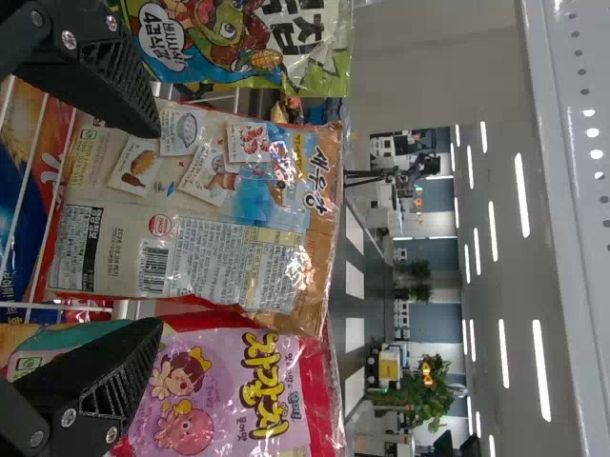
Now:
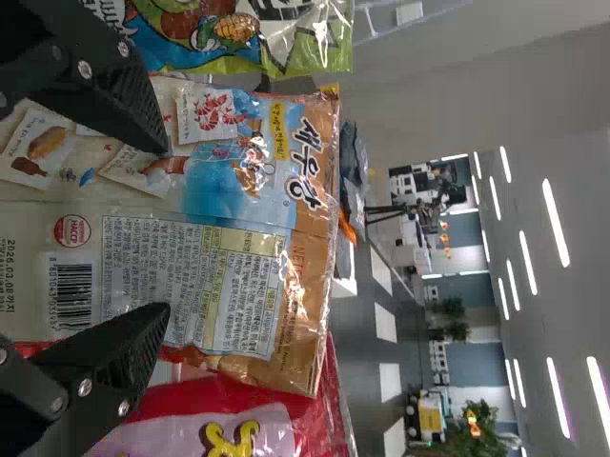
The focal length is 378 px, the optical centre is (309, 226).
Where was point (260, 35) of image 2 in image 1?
[282, 65]
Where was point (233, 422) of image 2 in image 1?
[262, 331]
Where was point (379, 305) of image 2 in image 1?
[350, 263]
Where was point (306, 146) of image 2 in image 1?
[318, 168]
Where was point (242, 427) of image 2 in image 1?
[268, 335]
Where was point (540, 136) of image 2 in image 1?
[515, 116]
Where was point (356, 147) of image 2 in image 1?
[342, 114]
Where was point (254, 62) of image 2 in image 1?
[275, 83]
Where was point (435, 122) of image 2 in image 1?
[418, 93]
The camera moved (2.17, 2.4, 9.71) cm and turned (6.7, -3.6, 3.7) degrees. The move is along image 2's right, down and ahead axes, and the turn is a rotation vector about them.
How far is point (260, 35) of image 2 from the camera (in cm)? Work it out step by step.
In image 1: (282, 65)
Lens distortion: small
Corrected for the turn = (282, 65) rotated by (-6.7, 3.6, -3.7) degrees = (298, 117)
Parallax in y = 117 - 35 = 82 px
Pixels from centre = 117 - 226 = -109 px
Depth = (focal length * move down - pixels from centre * move ahead) / parallax = (378 * 2.4 - (-109) * 9.71) / 82 = (907.2 - (-1058.39)) / 82 = 1965.59 / 82 = 24.0 cm
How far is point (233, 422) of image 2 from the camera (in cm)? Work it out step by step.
In image 1: (262, 331)
Lens distortion: small
Corrected for the turn = (262, 331) rotated by (-6.7, 3.6, -3.7) degrees = (293, 382)
Parallax in x = 293 - 233 = 60 px
Pixels from centre = 293 - 309 = -16 px
Depth = (focal length * move right - pixels from centre * move ahead) / parallax = (378 * 2.17 - (-16) * 9.71) / 60 = (820.26 - (-155.36)) / 60 = 975.62 / 60 = 16.3 cm
